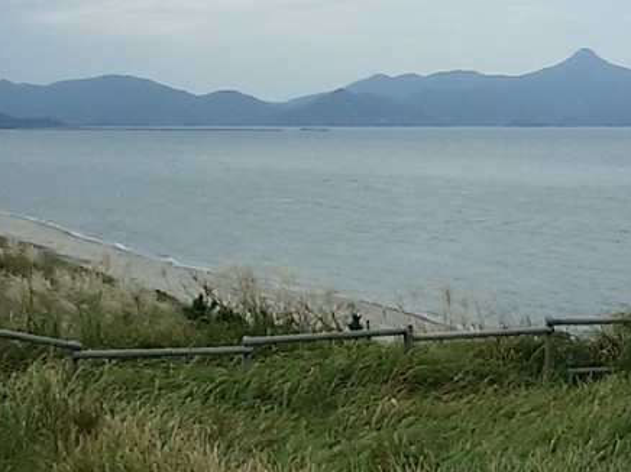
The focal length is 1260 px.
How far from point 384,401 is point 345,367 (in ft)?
2.26

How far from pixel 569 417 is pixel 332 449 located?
1740 mm

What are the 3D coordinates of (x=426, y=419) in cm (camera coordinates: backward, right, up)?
(-853, 74, -123)

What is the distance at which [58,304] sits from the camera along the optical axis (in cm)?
1087

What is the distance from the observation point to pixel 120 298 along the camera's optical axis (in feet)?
41.1

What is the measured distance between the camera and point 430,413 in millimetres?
8751

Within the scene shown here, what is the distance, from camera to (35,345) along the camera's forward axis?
9.42m

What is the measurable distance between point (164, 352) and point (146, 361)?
0.36 metres

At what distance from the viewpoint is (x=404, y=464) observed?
24.1ft

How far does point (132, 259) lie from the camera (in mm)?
33802

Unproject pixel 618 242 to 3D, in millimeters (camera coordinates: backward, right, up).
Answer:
(-43915, 10551, -223)

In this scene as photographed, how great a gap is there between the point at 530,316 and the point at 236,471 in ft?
60.1

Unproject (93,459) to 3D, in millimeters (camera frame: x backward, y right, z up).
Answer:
(-6850, -1190, -1197)

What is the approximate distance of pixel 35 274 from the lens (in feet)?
39.5

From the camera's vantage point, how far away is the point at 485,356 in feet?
33.9

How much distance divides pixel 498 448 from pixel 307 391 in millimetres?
1853

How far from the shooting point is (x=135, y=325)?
34.4ft

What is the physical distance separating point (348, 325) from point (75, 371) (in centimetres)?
404
